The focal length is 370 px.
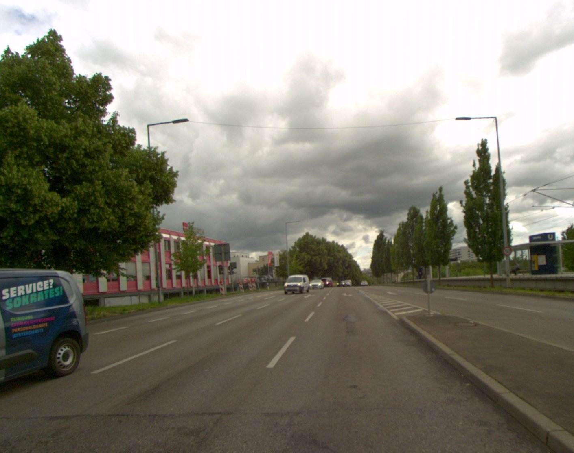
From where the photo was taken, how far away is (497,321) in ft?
34.0

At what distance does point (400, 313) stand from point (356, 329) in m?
4.23

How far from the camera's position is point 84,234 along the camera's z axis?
16185 millimetres

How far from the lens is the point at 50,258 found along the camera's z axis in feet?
60.9

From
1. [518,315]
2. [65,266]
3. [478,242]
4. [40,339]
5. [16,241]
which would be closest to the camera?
[40,339]

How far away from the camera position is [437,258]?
1357 inches

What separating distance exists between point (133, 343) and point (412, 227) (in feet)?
134

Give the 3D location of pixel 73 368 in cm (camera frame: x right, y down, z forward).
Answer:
(-359, 248, 671)

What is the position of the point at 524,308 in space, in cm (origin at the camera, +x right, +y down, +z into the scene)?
(926, 314, 1292)

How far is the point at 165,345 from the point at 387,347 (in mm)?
5622

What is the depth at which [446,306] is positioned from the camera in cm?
1513

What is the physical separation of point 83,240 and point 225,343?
10.6 meters

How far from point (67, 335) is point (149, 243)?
49.2ft

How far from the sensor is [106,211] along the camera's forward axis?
15667 millimetres

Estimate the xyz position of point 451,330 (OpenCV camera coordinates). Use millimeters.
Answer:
(4147, 2576, 8512)

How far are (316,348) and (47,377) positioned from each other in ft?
15.7

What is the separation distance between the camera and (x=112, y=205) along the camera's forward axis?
52.6ft

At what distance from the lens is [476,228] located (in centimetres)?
2433

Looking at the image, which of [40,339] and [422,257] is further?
[422,257]

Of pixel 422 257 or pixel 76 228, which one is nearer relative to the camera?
pixel 76 228

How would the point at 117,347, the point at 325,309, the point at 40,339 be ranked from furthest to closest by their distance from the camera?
the point at 325,309
the point at 117,347
the point at 40,339

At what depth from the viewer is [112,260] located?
18.9 metres

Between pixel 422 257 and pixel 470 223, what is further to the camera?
pixel 422 257
